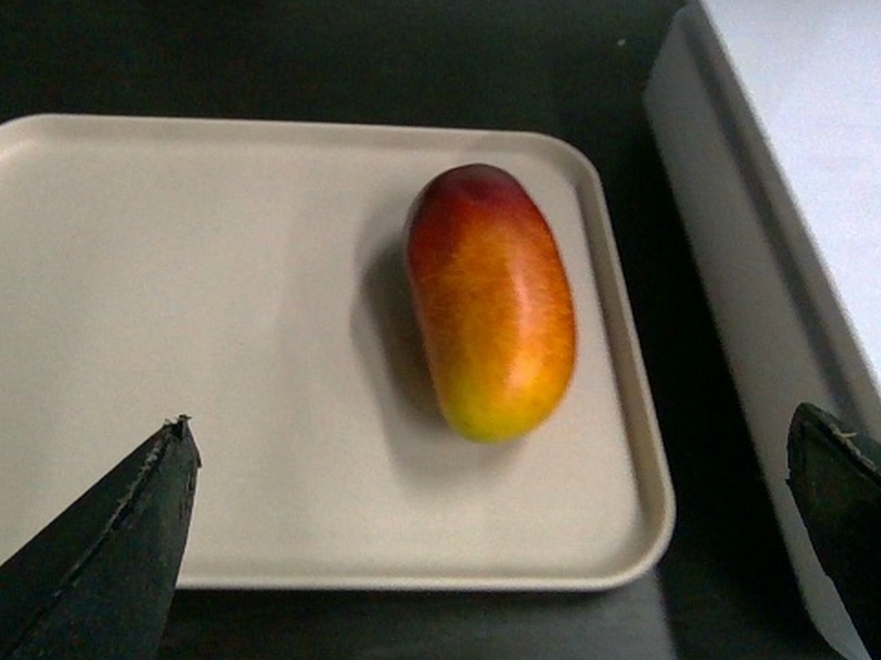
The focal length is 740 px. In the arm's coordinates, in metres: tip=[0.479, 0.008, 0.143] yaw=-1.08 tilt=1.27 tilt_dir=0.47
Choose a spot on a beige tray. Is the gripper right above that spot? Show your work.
Beige tray: pixel (110, 276)
Going straight down, the gripper lands: below the image
Offset right in the image ≈ -0.131 m
Offset up in the image ≈ 0.161 m
Image right, in the arm's axes = (cos(yaw), sin(yaw)) = (cos(-1.08), sin(-1.08)) = (0.471, -0.882)
Image up, in the arm's axes = (-sin(yaw), cos(yaw)) = (0.882, 0.471)
Move = offset right × image right + offset up × image up = -0.131 × (0.471, -0.882) + 0.161 × (0.882, 0.471) = (0.080, 0.191) m
New position = tip + move = (0.479, 0.008) + (0.080, 0.191) = (0.559, 0.199) m
Distance to move = √(0.080² + 0.191²) = 0.207 m
Lined up (within 0.02 m)? 0.207 ≥ 0.02, so no
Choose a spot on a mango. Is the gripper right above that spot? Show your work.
Mango: pixel (485, 267)
Going straight down, the gripper lands: below the image
Offset right in the image ≈ 0.022 m
Offset up in the image ≈ 0.124 m
Image right, in the arm's axes = (cos(yaw), sin(yaw)) = (cos(-1.08), sin(-1.08)) = (0.471, -0.882)
Image up, in the arm's axes = (-sin(yaw), cos(yaw)) = (0.882, 0.471)
Move = offset right × image right + offset up × image up = 0.022 × (0.471, -0.882) + 0.124 × (0.882, 0.471) = (0.120, 0.039) m
New position = tip + move = (0.479, 0.008) + (0.120, 0.039) = (0.599, 0.047) m
Distance to move = √(0.120² + 0.039²) = 0.126 m
Lined up (within 0.02 m)? 0.126 ≥ 0.02, so no
